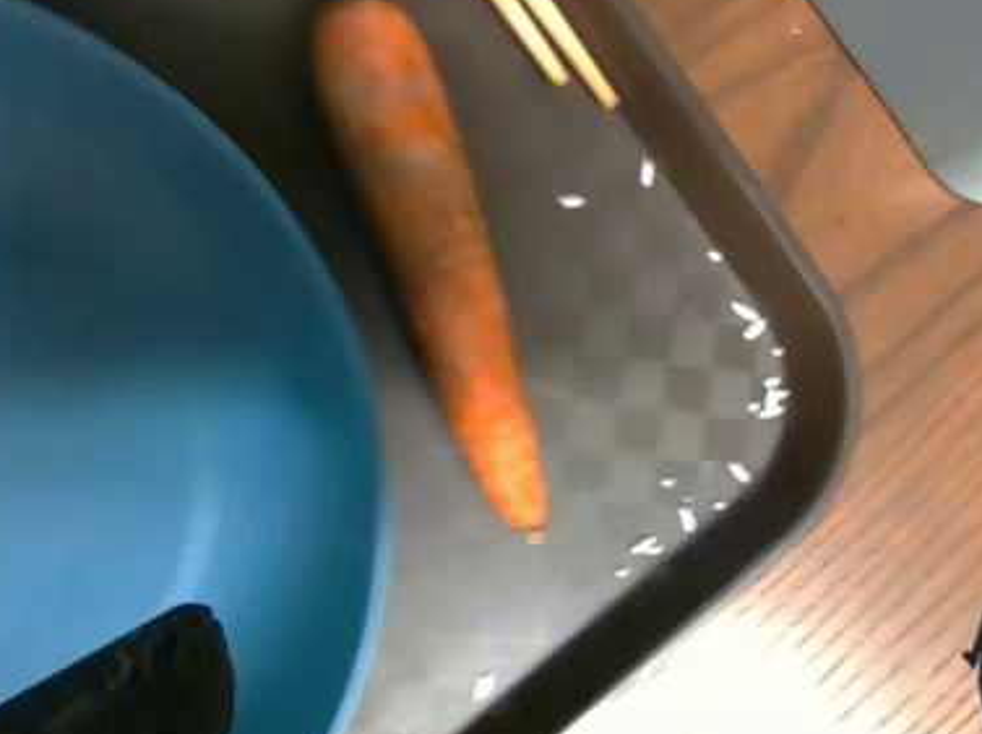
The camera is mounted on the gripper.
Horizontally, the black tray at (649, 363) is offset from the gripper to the right.
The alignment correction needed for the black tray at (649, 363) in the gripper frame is 0.014 m right and 0.031 m down.
